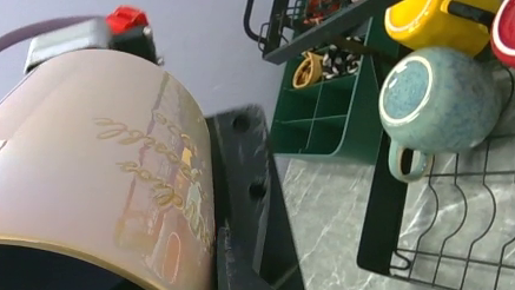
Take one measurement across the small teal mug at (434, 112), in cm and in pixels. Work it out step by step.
Actual span ≈ 11.0 cm
Opposite edges: (403, 59), (458, 152)
Apparent span = √((458 − 403)² + (152 − 59)²) = 108 px
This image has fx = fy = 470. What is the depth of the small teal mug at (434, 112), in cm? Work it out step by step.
Depth = focal length × actual span ÷ apparent span = 470 × 11.0 ÷ 108 = 47.9 cm
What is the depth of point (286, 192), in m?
0.893
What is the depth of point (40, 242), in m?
0.083
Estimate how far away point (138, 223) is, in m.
0.096
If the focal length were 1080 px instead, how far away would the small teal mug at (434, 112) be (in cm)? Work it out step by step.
Depth = focal length × actual span ÷ apparent span = 1080 × 11.0 ÷ 108 = 110.0 cm
